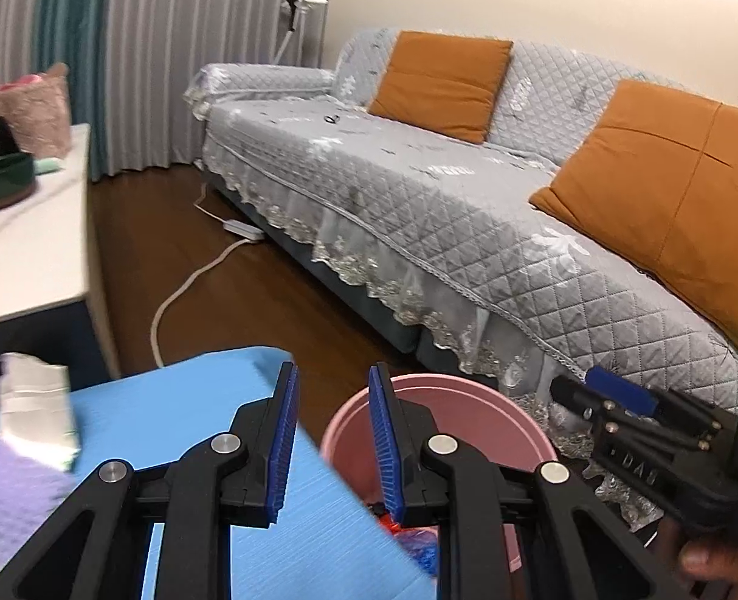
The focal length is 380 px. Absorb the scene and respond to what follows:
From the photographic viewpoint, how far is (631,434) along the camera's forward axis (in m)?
0.13

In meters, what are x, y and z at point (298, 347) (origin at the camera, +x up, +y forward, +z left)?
(-0.108, 0.838, 0.158)

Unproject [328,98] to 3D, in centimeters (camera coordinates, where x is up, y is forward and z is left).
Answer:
(97.6, 163.0, 18.2)

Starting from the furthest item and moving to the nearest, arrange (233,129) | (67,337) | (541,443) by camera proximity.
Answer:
(233,129), (541,443), (67,337)

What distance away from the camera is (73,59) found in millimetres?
1113

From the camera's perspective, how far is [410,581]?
0.20m

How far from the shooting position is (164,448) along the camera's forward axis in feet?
0.82

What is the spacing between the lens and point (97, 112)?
1.36 m

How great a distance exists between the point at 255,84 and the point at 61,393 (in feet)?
5.25

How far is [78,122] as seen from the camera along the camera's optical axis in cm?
131.1

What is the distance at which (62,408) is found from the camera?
0.695 feet

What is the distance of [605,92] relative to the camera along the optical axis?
2.748 feet

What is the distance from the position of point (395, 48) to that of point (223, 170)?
841mm

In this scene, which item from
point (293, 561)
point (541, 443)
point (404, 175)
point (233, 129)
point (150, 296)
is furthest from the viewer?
point (233, 129)

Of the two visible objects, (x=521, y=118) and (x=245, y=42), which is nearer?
(x=521, y=118)

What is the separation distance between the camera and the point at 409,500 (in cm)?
7.0

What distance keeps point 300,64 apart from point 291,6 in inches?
14.89

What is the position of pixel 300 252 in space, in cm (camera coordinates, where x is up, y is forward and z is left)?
(12.9, 100.7, 18.8)

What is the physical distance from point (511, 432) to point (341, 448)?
200 millimetres

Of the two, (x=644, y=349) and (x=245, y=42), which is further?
(x=245, y=42)

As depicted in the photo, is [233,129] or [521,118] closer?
[521,118]

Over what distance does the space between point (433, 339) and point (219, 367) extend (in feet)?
1.53

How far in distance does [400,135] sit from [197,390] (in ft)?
3.12
